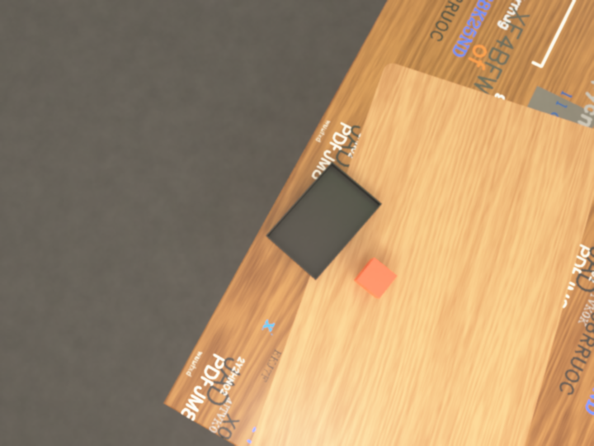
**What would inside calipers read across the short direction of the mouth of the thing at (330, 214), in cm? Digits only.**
8

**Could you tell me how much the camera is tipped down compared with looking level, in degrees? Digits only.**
82

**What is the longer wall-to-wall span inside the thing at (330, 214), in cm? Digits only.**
13

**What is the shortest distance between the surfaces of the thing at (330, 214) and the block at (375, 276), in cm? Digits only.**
3

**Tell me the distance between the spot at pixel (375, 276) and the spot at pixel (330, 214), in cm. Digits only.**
10

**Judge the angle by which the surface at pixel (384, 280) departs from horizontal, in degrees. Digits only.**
0

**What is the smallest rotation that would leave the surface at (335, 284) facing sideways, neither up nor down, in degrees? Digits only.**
90

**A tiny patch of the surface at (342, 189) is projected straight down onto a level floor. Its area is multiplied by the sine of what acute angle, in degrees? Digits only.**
90

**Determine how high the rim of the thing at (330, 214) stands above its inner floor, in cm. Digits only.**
1

